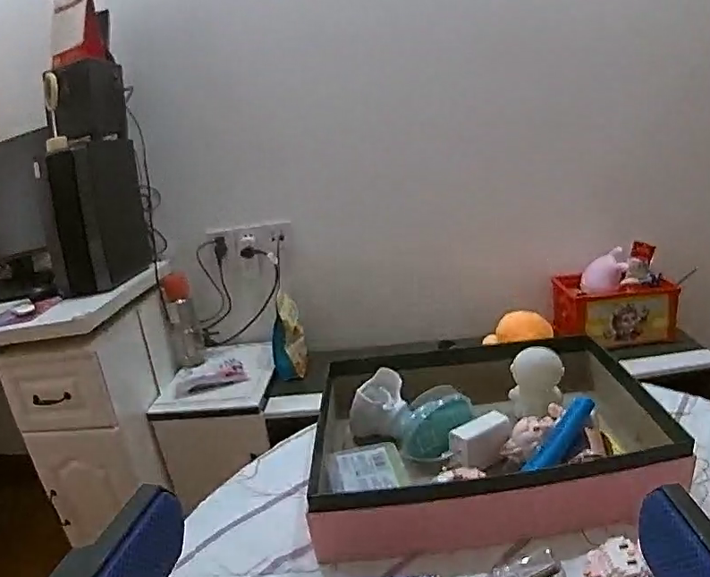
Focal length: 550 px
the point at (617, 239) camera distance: 148.0cm
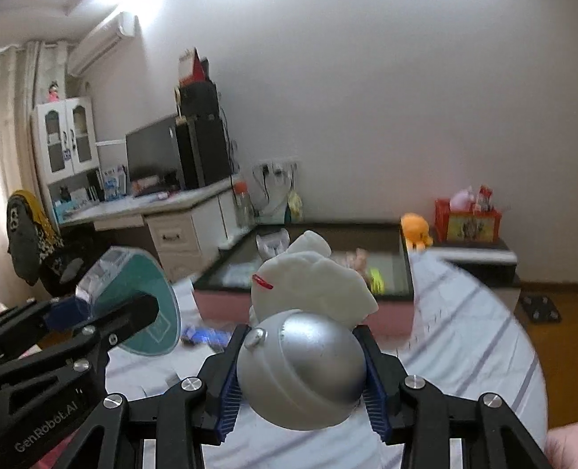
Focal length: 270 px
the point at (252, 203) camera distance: 159.6cm
